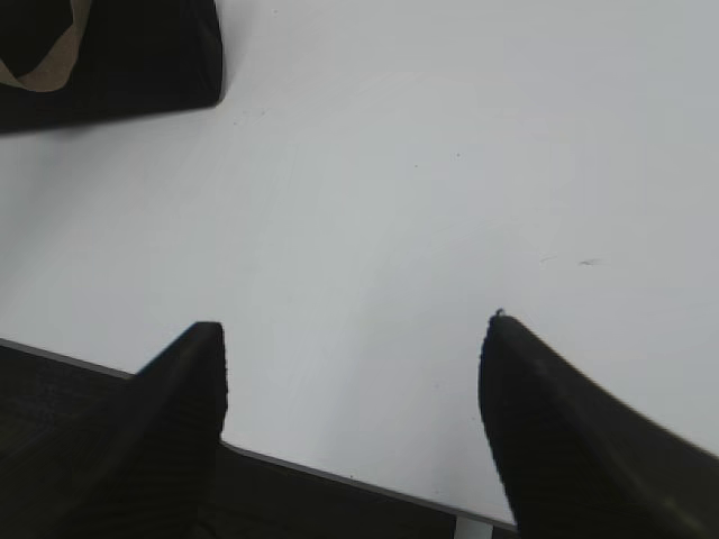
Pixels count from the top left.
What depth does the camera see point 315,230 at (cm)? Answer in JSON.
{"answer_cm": 39.8}
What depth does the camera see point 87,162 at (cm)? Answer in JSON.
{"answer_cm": 42.8}
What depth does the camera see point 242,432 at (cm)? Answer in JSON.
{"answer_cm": 31.7}
